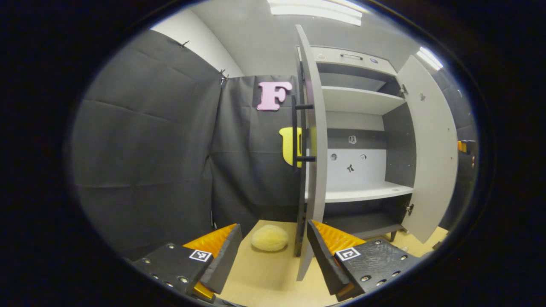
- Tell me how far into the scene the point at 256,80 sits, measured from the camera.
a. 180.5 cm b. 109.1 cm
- b.
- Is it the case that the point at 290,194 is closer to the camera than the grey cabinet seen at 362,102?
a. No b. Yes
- a.
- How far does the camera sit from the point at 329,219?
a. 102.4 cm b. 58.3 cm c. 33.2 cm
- b.
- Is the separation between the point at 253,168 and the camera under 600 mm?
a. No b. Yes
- a.
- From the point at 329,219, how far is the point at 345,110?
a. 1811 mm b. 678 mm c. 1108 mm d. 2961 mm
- b.
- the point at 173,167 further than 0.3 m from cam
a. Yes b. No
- a.
